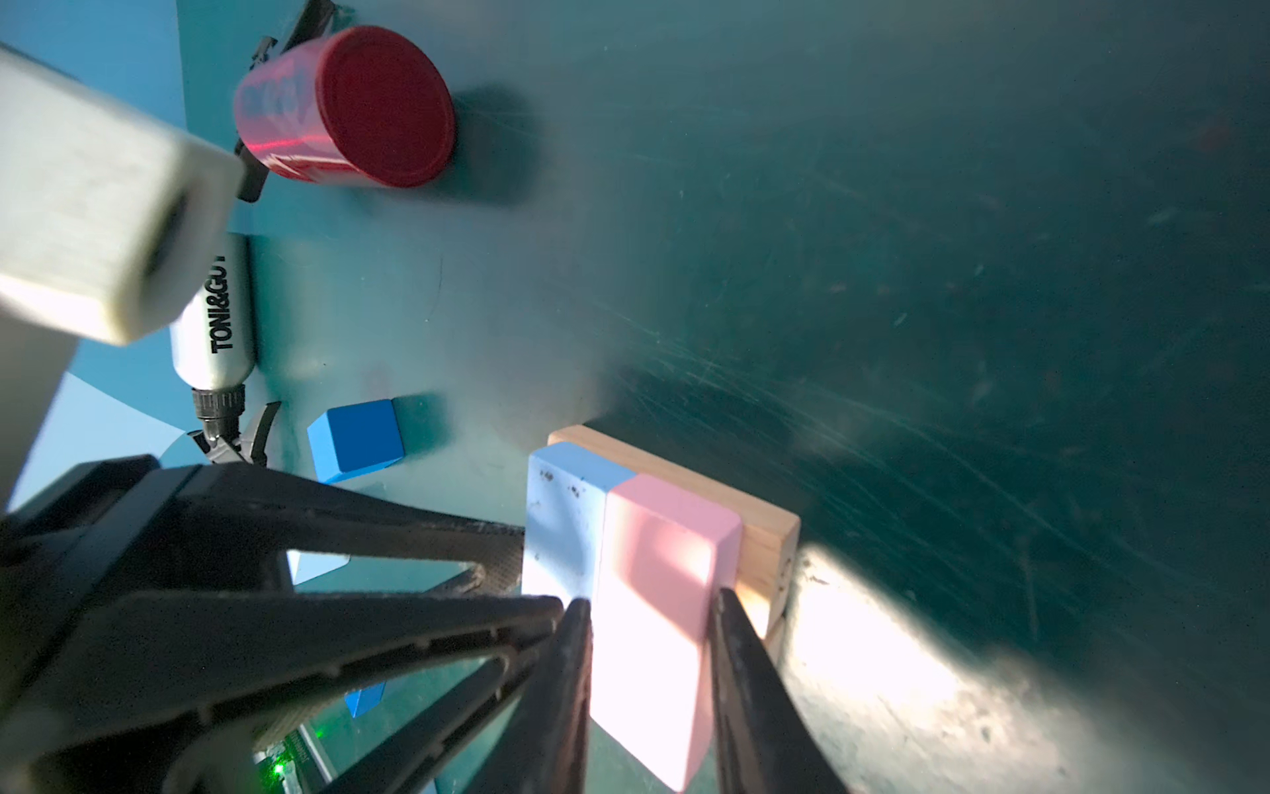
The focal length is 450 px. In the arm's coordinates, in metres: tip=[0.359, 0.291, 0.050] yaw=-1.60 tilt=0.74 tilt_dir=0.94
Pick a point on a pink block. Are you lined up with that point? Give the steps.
Pink block: pixel (660, 550)
Spot straight below the gripper: (653, 602)
Gap right in the picture ≈ 0.002 m
Gap up in the picture ≈ 0.012 m
Picture right, in the arm's axes = (cos(yaw), sin(yaw)) = (cos(-1.60), sin(-1.60)) = (-0.029, -1.000)
Picture up, in the arm's axes = (-sin(yaw), cos(yaw)) = (1.000, -0.029)
Move = gap right · picture right + gap up · picture up = 0.002 · (-0.029, -1.000) + 0.012 · (1.000, -0.029) = (0.012, -0.002) m
Target = tip + move = (0.359, 0.291) + (0.012, -0.002) = (0.371, 0.289) m
Distance to move = √(0.012² + (-0.002)²) = 0.012 m
Lined up (within 0.02 m)? 0.012 < 0.02, so yes
